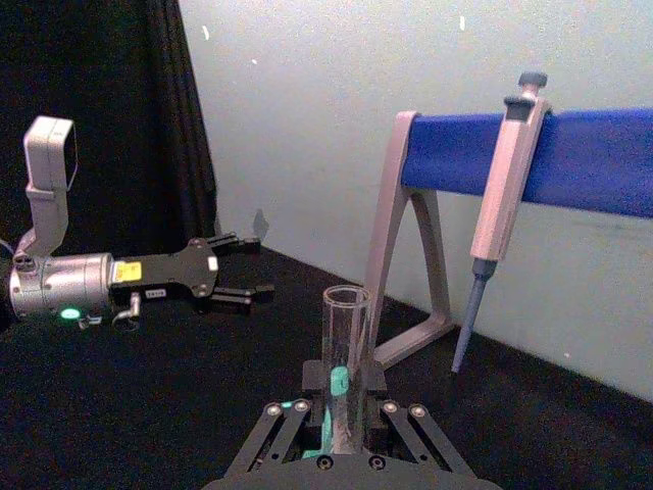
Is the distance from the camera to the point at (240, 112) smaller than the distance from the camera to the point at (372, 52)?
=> No
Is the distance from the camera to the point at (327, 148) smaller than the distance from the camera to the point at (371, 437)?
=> No
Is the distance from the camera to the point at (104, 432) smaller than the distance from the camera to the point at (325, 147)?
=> Yes
